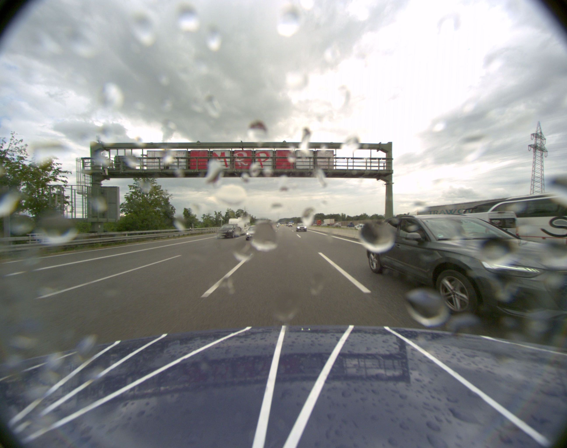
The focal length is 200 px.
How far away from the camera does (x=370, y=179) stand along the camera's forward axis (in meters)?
17.1

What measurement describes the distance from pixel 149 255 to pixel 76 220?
28.5ft

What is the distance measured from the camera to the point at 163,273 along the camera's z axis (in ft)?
23.0

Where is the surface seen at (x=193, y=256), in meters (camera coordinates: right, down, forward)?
(-4.92, 1.62, 10.77)

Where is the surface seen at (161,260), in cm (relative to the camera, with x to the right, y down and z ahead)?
(-610, 169, 987)

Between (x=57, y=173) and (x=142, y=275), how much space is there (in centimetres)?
3110

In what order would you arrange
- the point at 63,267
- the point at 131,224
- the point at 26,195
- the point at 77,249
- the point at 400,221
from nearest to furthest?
the point at 63,267, the point at 77,249, the point at 26,195, the point at 131,224, the point at 400,221

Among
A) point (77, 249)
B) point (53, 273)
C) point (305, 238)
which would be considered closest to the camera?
point (53, 273)

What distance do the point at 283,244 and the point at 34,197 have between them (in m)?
32.3

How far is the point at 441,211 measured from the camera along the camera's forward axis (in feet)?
85.5

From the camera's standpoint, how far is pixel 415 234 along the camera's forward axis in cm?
668

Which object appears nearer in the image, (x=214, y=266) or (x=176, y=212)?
(x=214, y=266)

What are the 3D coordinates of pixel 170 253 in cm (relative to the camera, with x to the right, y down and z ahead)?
(-697, 168, 1220)

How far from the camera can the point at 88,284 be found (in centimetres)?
606

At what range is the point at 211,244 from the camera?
17674 mm

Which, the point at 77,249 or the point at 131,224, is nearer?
the point at 77,249

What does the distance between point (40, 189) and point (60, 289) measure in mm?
30597

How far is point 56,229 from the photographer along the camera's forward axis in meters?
24.2

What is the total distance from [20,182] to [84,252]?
1110 inches

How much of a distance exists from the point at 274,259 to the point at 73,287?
6708 millimetres

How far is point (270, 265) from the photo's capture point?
26.0ft

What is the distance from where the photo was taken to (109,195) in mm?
17722

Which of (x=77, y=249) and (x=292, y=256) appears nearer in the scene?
(x=292, y=256)
